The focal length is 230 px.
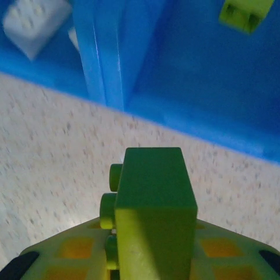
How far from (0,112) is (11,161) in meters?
0.05

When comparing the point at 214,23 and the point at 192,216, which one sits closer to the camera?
the point at 192,216

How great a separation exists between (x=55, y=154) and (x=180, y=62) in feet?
0.49

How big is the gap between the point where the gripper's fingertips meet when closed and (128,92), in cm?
8.8

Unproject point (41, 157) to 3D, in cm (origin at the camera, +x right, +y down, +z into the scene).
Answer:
(-9.8, 1.8, 22.9)

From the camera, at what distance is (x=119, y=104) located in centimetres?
14.9

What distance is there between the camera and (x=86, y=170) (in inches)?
8.76

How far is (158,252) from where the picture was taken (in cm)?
6.5

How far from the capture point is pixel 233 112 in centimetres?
19.6

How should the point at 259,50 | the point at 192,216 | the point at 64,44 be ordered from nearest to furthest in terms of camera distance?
the point at 192,216 → the point at 259,50 → the point at 64,44

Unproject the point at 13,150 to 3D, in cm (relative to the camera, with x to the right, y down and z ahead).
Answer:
(-12.9, 1.0, 23.4)

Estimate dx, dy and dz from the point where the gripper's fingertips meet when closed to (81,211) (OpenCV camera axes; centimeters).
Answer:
(-6.0, 3.5, 13.2)

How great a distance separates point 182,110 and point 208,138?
26 mm

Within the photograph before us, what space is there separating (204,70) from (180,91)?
0.093 ft

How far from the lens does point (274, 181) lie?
0.644 ft

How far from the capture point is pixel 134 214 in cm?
6.1

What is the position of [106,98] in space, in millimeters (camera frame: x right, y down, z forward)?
(-21, -27, 148)

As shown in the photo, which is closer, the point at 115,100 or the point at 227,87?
the point at 115,100

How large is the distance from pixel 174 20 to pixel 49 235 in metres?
0.24

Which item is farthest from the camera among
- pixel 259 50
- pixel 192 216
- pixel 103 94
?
pixel 259 50

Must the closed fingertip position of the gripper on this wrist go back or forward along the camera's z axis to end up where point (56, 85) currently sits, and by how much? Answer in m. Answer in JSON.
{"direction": "forward", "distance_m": 0.073}

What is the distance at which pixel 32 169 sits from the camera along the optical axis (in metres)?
0.23

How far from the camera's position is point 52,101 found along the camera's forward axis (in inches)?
8.86

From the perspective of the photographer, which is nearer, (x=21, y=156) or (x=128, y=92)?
(x=128, y=92)

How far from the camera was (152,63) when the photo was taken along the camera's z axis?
0.663 feet

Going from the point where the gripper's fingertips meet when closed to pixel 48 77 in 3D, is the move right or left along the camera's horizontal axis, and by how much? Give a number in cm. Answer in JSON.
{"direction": "left", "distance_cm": 7.0}

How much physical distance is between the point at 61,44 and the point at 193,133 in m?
0.15
